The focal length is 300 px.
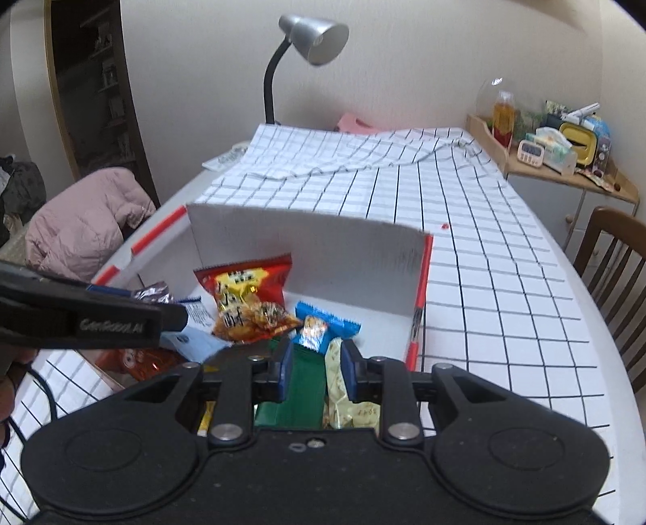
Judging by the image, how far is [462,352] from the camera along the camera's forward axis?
0.903 feet

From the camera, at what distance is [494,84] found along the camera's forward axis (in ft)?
2.158

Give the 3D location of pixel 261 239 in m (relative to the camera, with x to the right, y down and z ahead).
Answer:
(-0.062, -0.038, 0.324)

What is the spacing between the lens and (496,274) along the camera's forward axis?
0.359m

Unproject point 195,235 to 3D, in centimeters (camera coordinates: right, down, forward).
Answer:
(-15.1, -4.9, 34.9)

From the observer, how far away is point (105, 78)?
1.916 metres

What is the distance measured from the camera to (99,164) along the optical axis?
2.498 meters

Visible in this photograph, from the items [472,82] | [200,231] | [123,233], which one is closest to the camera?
[200,231]

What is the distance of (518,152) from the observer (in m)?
0.641

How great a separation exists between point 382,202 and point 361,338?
0.310m

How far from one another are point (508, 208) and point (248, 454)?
24.34 inches

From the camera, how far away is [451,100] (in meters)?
0.799

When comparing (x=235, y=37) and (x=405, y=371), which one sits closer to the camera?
(x=405, y=371)

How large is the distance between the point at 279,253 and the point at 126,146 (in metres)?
3.137

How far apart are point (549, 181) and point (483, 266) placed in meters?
0.501

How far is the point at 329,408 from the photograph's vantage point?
0.704 feet

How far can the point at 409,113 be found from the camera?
2.828ft

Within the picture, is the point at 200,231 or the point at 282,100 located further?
the point at 282,100

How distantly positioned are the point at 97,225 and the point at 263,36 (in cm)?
81.3

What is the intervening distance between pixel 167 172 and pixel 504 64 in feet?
4.461

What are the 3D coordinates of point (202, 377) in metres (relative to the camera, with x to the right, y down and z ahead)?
(-0.036, 0.032, 0.086)

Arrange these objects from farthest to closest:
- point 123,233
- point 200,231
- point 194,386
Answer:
1. point 123,233
2. point 200,231
3. point 194,386

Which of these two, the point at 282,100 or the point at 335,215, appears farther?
the point at 282,100
